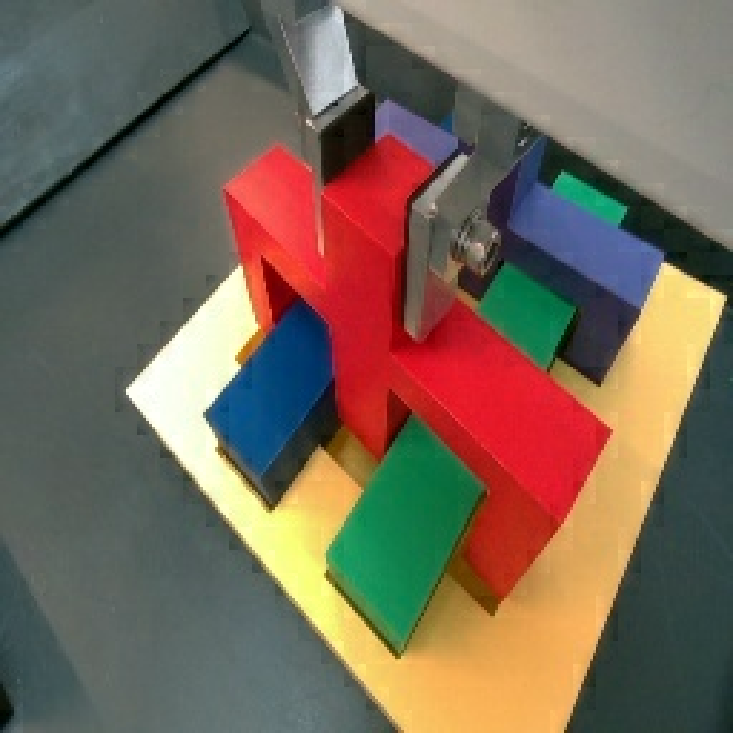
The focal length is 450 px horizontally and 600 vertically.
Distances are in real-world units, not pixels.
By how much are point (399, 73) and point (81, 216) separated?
0.292 m

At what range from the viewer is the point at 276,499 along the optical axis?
7.95 inches

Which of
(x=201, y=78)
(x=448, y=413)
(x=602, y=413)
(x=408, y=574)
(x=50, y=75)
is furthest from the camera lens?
(x=201, y=78)

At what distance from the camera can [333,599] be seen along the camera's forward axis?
18.6 centimetres

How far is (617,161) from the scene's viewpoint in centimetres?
6.7

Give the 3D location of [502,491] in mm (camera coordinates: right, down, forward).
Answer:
(45, 29, 139)

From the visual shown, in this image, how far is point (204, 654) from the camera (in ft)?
0.757

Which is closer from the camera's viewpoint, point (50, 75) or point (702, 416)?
point (702, 416)

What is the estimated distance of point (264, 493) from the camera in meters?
0.194

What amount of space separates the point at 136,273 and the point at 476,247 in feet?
1.017

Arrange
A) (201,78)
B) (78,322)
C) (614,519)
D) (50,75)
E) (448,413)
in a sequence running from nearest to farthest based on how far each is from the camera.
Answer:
(448,413) → (614,519) → (78,322) → (50,75) → (201,78)

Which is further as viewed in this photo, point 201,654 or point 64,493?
point 64,493

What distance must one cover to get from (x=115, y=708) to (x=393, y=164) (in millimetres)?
237

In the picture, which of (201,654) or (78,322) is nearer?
(201,654)

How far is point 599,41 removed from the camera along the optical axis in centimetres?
6.1

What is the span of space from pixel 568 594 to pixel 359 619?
8.6cm

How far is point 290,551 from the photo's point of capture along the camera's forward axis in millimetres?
196

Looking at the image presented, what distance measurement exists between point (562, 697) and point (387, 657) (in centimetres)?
6.6

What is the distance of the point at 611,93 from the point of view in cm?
6.3

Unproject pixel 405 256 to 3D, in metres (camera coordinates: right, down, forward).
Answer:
(0.013, -0.023, 0.128)

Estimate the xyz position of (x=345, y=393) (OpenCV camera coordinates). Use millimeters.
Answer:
(-6, 9, 198)

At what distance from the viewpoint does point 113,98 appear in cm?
41.0

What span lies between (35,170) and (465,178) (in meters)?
0.415
